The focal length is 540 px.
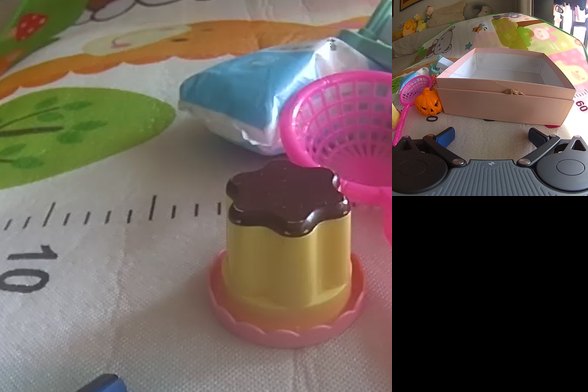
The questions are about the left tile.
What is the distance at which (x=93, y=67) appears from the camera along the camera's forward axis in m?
0.419

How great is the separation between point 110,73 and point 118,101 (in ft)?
0.182

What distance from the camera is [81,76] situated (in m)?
0.407

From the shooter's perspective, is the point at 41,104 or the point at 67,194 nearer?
the point at 67,194

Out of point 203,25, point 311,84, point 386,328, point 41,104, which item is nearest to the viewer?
point 386,328

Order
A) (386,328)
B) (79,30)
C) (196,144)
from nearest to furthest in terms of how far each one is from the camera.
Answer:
(386,328) → (196,144) → (79,30)

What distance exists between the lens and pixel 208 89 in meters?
0.263

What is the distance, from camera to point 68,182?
10.90 inches

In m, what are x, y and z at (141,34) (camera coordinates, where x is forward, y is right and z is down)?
(0.532, -0.060, -0.164)

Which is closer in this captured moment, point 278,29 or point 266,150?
point 266,150

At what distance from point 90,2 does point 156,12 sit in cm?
14.2

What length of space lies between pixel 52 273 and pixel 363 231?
0.130 meters

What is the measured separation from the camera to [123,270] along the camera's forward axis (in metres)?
0.211

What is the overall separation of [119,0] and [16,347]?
63.5cm

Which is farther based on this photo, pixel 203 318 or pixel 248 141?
pixel 248 141

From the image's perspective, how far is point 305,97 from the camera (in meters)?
0.240

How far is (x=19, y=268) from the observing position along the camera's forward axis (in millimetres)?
218

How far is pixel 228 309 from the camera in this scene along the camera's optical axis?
0.175m

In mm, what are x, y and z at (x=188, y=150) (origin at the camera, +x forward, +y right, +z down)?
(292, -4, -25)

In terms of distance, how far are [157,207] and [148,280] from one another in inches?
1.98

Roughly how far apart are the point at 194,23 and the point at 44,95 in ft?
0.836

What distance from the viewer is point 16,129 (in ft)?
1.133

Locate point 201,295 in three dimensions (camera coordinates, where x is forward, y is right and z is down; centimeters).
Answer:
(19.3, 0.2, 3.6)
